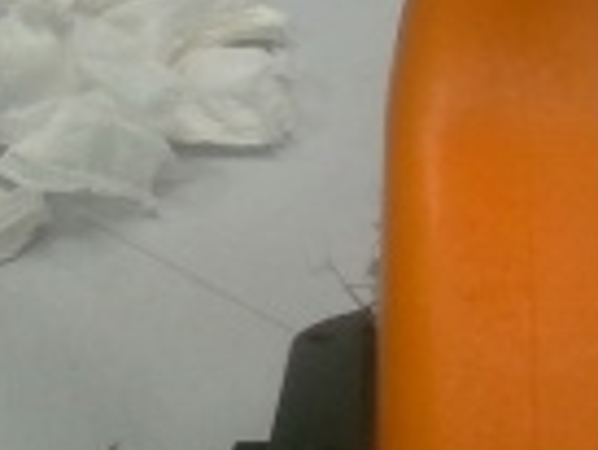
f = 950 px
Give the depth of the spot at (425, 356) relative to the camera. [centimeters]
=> 7.6 cm.
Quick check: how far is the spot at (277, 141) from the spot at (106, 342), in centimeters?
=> 7.9 cm.
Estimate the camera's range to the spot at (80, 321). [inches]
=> 9.7 in.
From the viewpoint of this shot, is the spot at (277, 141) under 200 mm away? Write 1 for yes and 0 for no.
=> 0
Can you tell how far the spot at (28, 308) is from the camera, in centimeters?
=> 25.4 cm.
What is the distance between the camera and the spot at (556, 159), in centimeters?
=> 8.4 cm.
